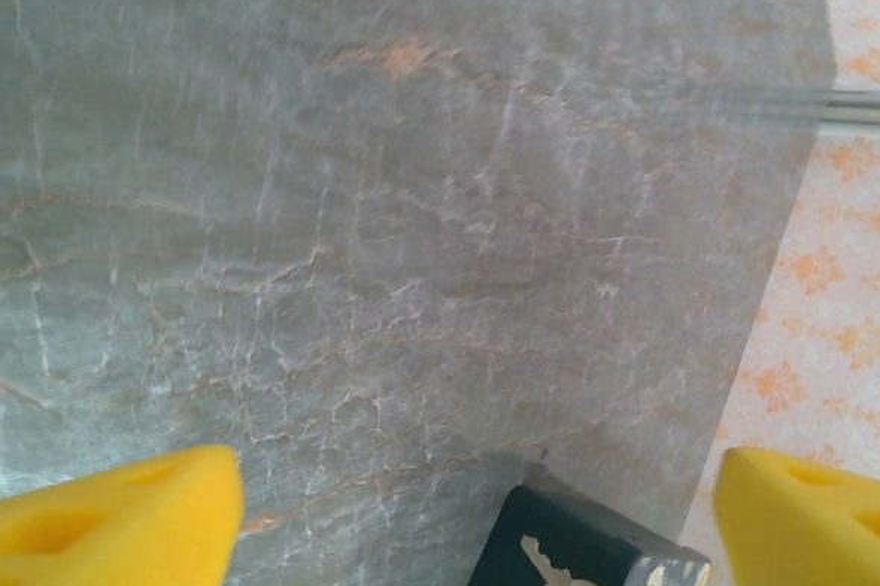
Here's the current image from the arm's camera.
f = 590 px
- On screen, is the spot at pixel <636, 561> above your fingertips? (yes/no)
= no
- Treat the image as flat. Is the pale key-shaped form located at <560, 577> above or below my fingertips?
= below
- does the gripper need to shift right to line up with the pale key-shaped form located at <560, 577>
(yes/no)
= yes
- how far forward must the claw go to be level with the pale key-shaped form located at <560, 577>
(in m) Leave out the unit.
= 0.122
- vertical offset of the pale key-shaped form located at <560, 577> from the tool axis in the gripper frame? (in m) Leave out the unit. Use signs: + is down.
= 0.196
